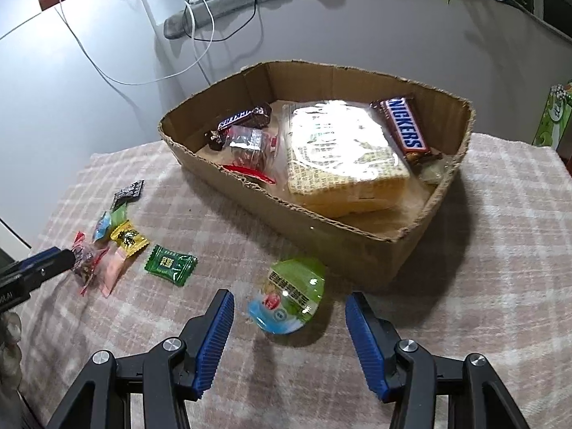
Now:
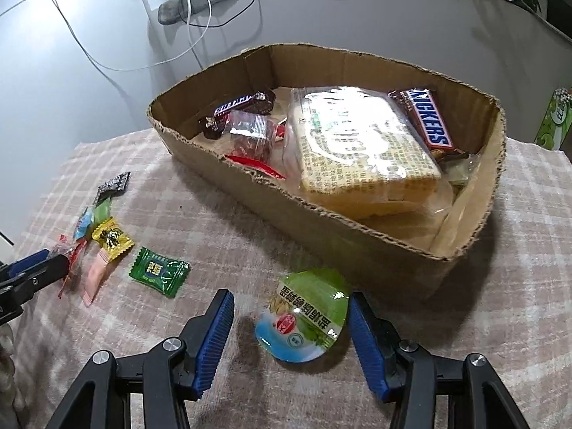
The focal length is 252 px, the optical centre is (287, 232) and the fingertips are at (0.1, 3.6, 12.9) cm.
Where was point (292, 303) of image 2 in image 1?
[278, 285]
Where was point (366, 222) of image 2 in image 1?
[344, 218]
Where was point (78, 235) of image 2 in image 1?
[98, 236]
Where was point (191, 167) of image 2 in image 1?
[198, 176]
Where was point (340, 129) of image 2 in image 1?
[321, 140]
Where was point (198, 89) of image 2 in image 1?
[203, 106]
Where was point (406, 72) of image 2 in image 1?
[387, 83]
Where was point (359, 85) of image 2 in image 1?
[345, 98]
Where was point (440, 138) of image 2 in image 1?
[415, 142]
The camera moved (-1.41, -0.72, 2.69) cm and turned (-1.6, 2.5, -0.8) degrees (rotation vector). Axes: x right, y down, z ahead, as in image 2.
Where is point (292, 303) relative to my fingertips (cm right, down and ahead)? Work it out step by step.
Same point in image 1: (278, 285)
Lens distortion: small
Corrected for the turn = (278, 285) rotated by (1.6, -2.5, 0.8) degrees = (266, 278)
Disparity in x = 266 - 292 = -26 px
Pixels from centre = 266 - 287 = -21 px
Depth = (focal length · move right - pixels from centre · move ahead) / disparity = (252 · (-1.41) - (-21) · 2.69) / (-26) = (-355.32 - (-56.49)) / (-26) = -298.83 / (-26) = 11.5 cm
Right of the camera ≈ 0.2 cm
Down from the camera ≈ 3.4 cm
Offset = (right, down, depth) - fingertips = (0.2, 3.4, 11.5) - (0.1, 3.6, 12.9) = (0.1, -0.2, -1.4) cm
Would the fingertips close on that exact spot? yes
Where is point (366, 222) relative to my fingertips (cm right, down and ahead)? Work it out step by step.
Same point in image 1: (344, 218)
Lens distortion: small
Corrected for the turn = (344, 218) rotated by (1.6, -2.5, 0.8) degrees = (333, 212)
Disparity in x = 333 - 366 = -33 px
Pixels from centre = 333 - 287 = 46 px
Depth = (focal length · move right - pixels from centre · move ahead) / disparity = (252 · (-1.41) - 46 · 2.69) / (-33) = (-355.32 - 123.74) / (-33) = -479.06 / (-33) = 14.5 cm
Right of the camera ≈ 4.7 cm
Down from the camera ≈ -0.6 cm
Offset = (right, down, depth) - fingertips = (4.7, -0.6, 14.5) - (0.1, 3.6, 12.9) = (4.6, -4.2, 1.6) cm
Would the fingertips close on that exact spot? no
